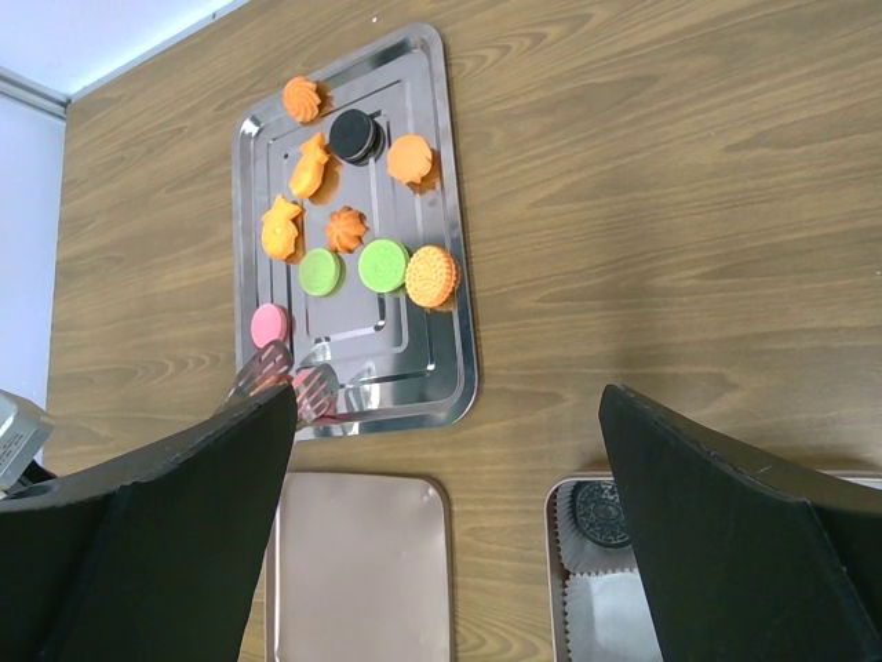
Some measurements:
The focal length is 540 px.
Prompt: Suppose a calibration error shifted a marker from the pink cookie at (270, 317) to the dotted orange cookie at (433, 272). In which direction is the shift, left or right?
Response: Right

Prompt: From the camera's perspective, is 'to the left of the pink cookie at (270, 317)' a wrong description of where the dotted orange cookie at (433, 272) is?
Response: Yes

